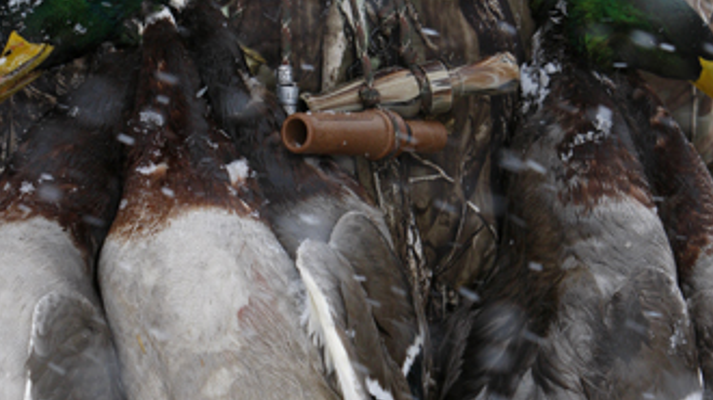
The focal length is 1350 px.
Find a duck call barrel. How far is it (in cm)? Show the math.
Location: (361, 135)
Endpoints: (284, 132), (448, 135)
Apparent size = sqrt((448 - 284)^2 + (135 - 132)^2) = 164 px
Actual size: about 10.0 cm
Distance from the camera = focal length * actual size / apparent size = 1350 * 10.0 / 164 = 82.3 cm
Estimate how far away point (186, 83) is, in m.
0.827
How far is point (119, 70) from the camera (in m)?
0.847
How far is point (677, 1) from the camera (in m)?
0.904
